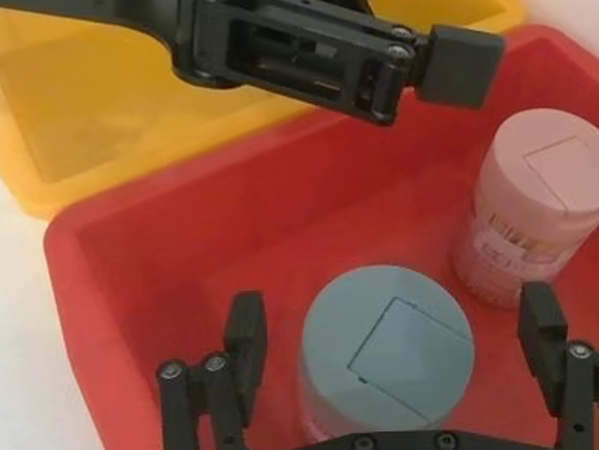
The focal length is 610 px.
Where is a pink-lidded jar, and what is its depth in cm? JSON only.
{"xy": [544, 181], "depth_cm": 21.7}
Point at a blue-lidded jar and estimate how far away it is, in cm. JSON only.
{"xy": [385, 342], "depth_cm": 17.0}
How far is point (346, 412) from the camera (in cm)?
15.9
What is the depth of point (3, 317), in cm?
24.7
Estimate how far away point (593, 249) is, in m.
0.29
